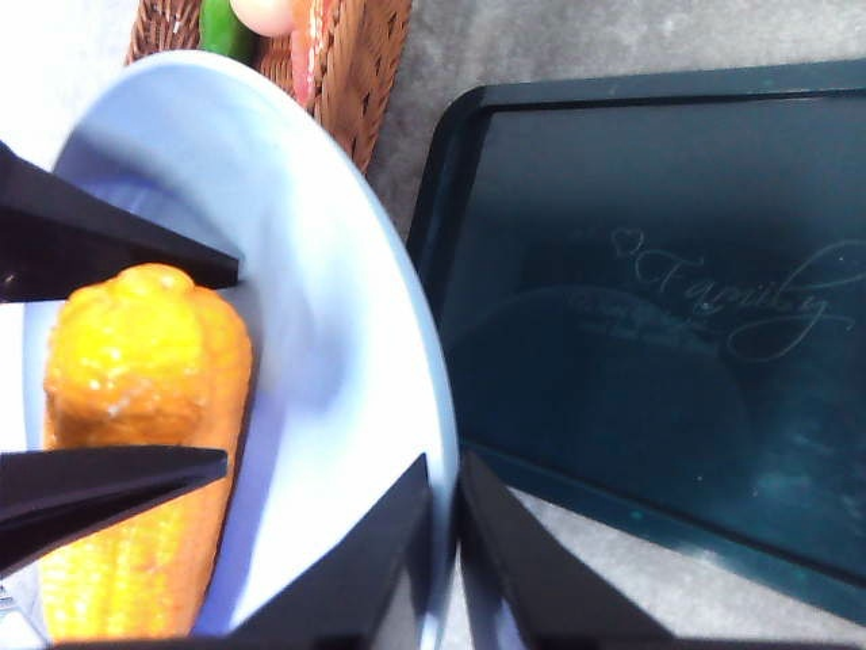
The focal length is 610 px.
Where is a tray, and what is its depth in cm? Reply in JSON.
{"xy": [639, 247], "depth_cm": 22.2}
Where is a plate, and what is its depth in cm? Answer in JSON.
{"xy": [194, 142], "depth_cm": 17.1}
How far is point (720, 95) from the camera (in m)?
0.21
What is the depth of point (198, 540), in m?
0.17
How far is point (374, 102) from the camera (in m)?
0.29
